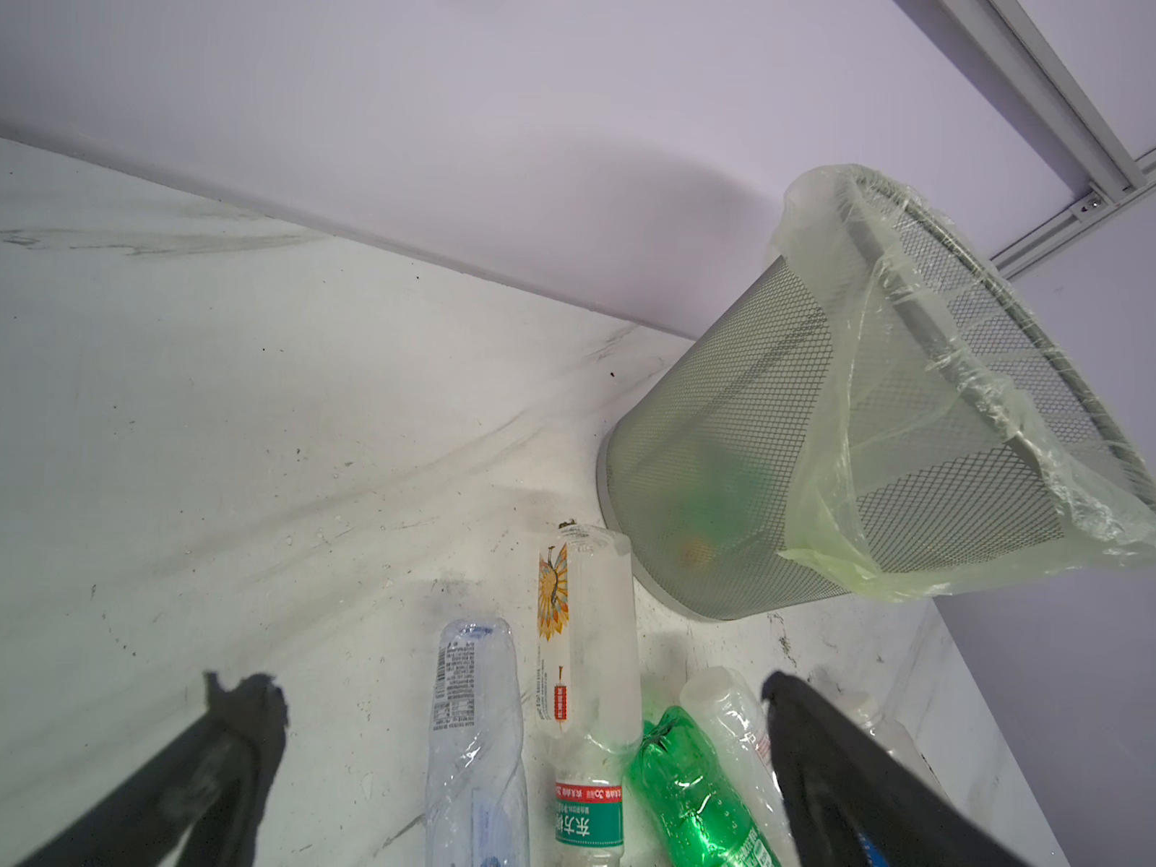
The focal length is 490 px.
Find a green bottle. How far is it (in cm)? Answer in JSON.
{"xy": [697, 811], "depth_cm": 31.4}
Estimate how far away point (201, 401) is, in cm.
33.3
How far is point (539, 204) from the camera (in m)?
0.51
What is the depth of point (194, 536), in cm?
29.4
